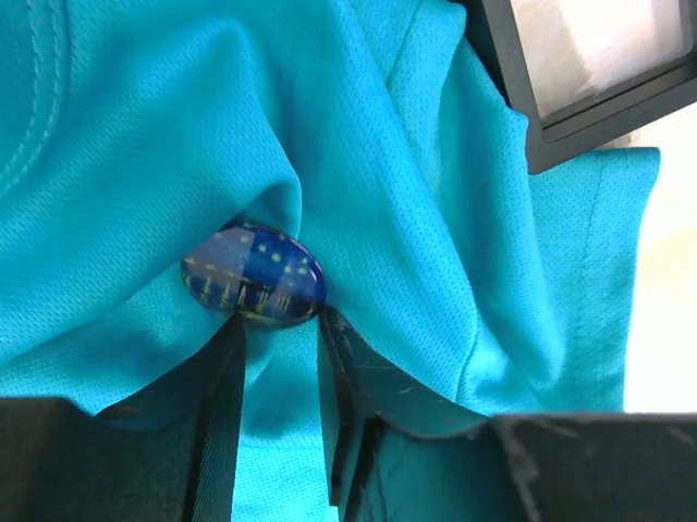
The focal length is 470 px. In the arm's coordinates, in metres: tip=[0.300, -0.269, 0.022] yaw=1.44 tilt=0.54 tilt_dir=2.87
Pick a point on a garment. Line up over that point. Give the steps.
Garment: at (56, 133)
Where the gripper would land: (286, 322)
Offset right in the picture ≈ -0.054 m
Offset up in the picture ≈ 0.059 m
Picture right, in the arm's axes = (cos(yaw), sin(yaw)) = (cos(1.44), sin(1.44)) = (0.130, 0.991)
Picture up, in the arm's axes = (-sin(yaw), cos(yaw)) = (-0.991, 0.130)
Move = offset right · picture right + offset up · picture up = -0.054 · (0.130, 0.991) + 0.059 · (-0.991, 0.130) = (-0.065, -0.046) m
New position = tip + move = (0.300, -0.269) + (-0.065, -0.046) = (0.235, -0.315) m
Distance to move = √((-0.065)² + (-0.046)²) = 0.080 m
Lined up already (within 0.02 m)? 0.080 ≥ 0.02, so no
